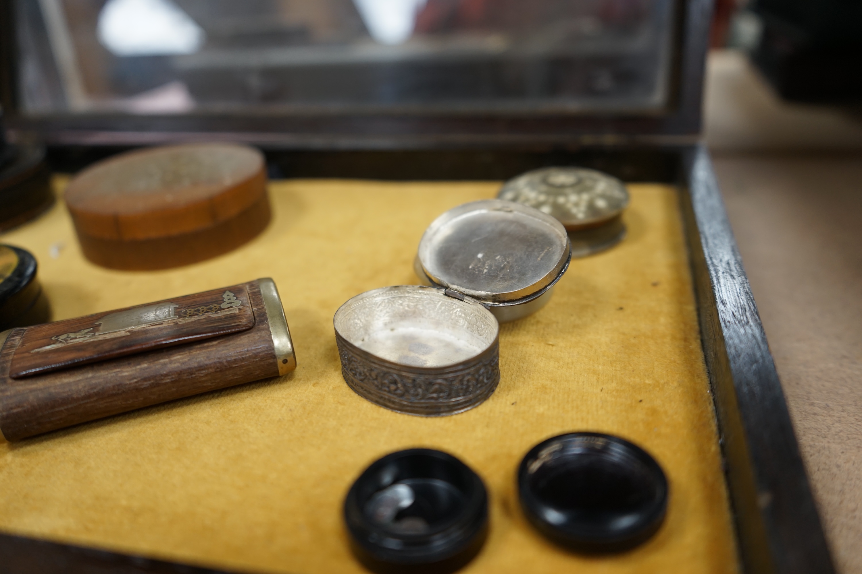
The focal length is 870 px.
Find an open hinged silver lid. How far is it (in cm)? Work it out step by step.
Location: (495, 255)
Edge pixels: (419, 250), (569, 260)
Size in pixels = √((569 - 419)² + (260 - 250)²) = 150 px
Real size ≈ 4.4 cm
Distance from the camera = focal length × real size / size in pixels = 870 × 4.4 / 150 = 25.5 cm
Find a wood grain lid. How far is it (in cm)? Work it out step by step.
Location: (169, 204)
Edge pixels: (72, 219), (265, 188)
Size in pixels = √((265 - 72)² + (219 - 188)²) = 195 px
Real size ≈ 7.0 cm
Distance from the camera = focal length × real size / size in pixels = 870 × 7.0 / 195 = 31.2 cm
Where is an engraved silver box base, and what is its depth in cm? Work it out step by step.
Location: (418, 349)
Edge pixels: (335, 330), (499, 370)
Size in pixels = √((499 - 335)² + (370 - 330)²) = 169 px
Real size ≈ 4.6 cm
Distance from the camera = focal length × real size / size in pixels = 870 × 4.6 / 169 = 23.7 cm
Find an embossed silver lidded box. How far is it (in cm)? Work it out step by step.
Location: (452, 308)
Edge pixels: (364, 396), (546, 215)
Size in pixels = √((546 - 364)² + (396 - 215)²) = 257 px
Real size ≈ 7.2 cm
Distance from the camera = focal length × real size / size in pixels = 870 × 7.2 / 257 = 24.4 cm
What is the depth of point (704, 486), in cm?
20.2
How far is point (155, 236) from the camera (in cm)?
30.3
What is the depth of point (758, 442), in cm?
19.1
